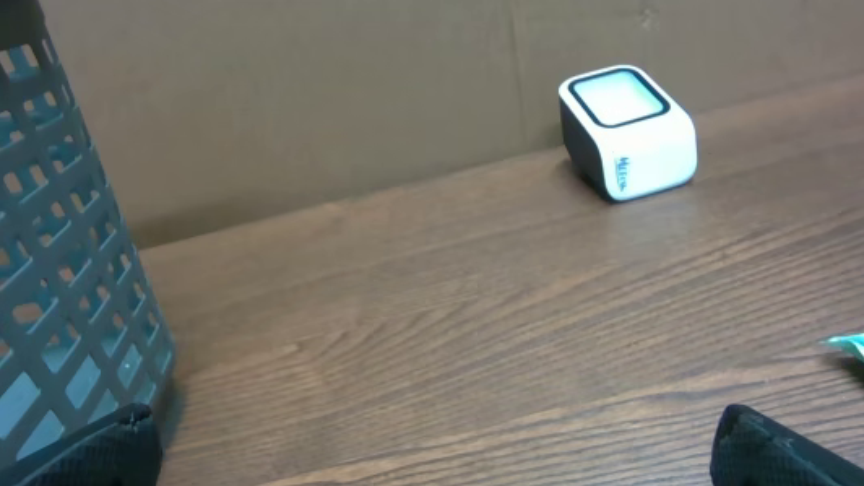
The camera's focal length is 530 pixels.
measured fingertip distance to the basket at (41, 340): 21 centimetres.
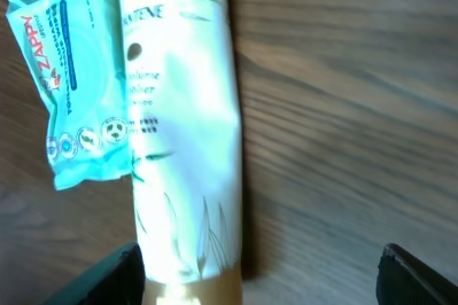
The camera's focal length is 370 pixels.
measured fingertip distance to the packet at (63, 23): 17 centimetres.
